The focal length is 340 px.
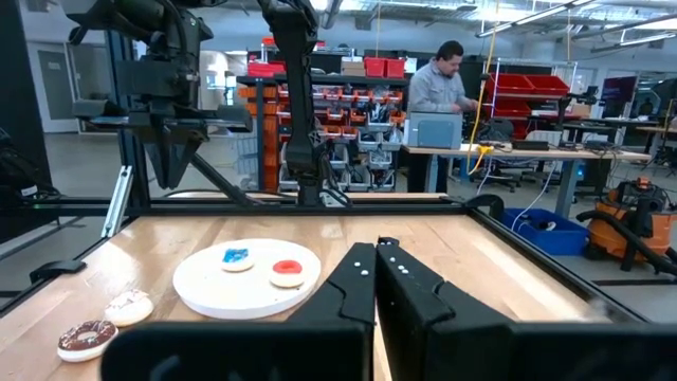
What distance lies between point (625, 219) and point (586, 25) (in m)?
3.740

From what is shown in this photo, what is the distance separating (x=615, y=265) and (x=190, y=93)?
2865 mm

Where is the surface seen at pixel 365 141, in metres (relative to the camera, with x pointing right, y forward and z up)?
(0.174, 2.397, 0.355)

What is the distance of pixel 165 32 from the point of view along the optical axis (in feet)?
1.217

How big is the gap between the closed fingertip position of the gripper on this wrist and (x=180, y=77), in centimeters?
33.8

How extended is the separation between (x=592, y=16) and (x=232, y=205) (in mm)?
5750

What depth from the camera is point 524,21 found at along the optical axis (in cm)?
457.6

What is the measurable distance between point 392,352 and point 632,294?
8.402 ft

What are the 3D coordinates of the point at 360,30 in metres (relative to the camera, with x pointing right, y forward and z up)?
(0.267, 4.643, 2.205)

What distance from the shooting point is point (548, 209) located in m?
3.125

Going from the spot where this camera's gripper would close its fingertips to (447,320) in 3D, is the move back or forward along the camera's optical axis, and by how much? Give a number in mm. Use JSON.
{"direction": "back", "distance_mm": 51}

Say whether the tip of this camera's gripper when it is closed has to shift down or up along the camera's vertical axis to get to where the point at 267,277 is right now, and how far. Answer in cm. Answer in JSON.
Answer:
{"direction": "down", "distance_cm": 9.8}

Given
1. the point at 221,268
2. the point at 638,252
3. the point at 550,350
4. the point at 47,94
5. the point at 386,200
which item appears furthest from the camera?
the point at 47,94

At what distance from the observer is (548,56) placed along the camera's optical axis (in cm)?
474.0

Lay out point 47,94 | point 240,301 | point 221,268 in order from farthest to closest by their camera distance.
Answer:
point 47,94 > point 221,268 > point 240,301

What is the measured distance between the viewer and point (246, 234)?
63.5 centimetres

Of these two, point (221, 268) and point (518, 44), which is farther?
point (518, 44)

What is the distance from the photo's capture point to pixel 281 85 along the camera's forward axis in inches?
101.19

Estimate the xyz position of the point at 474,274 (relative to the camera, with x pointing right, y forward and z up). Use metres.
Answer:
(0.201, 0.513, -0.124)

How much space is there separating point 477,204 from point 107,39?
32.32 inches

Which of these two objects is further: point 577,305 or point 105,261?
point 105,261

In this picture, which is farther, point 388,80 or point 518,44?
point 518,44

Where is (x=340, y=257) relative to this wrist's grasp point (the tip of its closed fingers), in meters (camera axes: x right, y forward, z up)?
(-0.011, 0.446, -0.088)

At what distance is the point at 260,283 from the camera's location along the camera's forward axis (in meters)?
0.455

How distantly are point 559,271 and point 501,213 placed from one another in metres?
0.299

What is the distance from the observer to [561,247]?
237.6cm

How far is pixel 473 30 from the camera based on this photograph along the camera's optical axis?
15.548 feet
